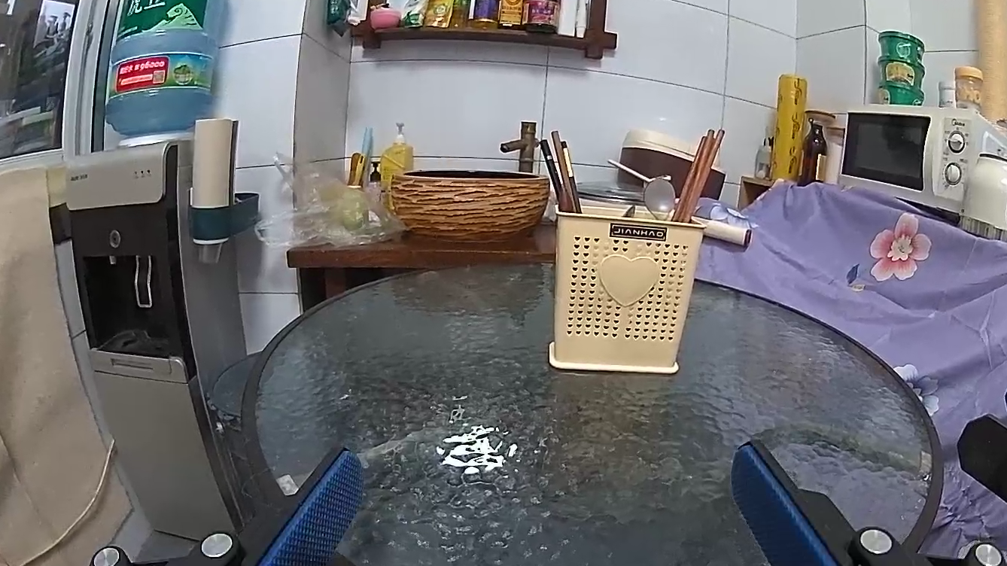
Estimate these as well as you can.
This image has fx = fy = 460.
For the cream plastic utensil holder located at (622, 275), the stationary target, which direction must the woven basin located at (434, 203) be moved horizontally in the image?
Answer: right
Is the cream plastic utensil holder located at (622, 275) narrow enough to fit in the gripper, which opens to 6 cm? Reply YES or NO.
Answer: NO
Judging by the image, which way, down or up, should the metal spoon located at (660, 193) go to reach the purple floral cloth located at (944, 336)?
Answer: down
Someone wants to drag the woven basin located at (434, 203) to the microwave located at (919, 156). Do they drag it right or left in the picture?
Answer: right
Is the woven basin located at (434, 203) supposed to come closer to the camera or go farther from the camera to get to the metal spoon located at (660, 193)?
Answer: closer
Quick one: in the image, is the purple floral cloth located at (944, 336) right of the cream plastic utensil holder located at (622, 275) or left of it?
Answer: right
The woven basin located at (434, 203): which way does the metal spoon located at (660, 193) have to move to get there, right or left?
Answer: left
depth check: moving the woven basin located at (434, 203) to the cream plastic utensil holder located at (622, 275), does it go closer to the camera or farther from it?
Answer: closer
